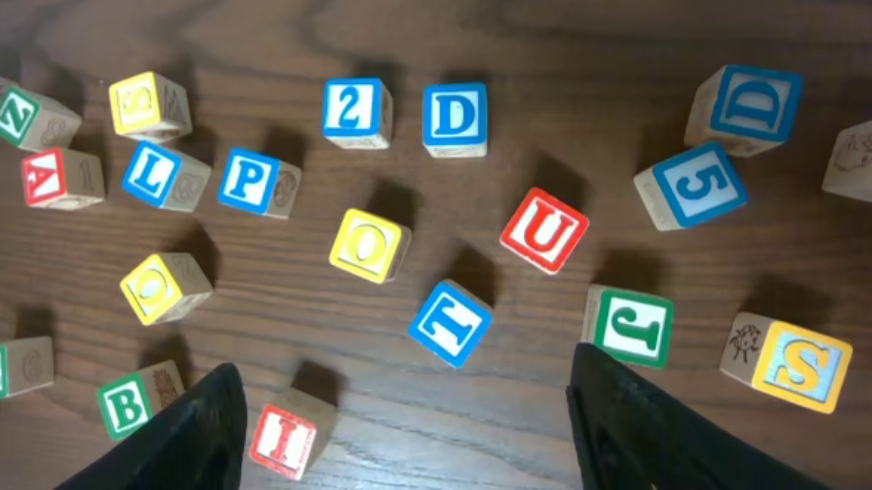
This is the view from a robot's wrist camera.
- sideways and up-down TCP shift to the blue-framed cube seen at (455, 99): 2.9 centimetres right, then 2.8 centimetres up.
- gripper lateral delta to the block seen at (785, 358): 16.0 centimetres right.
- left/right shift for the yellow cube seen at (373, 240): 1.0 centimetres left.
- gripper advance needed to reach the blue-framed cube seen at (455, 99): 16.3 centimetres.
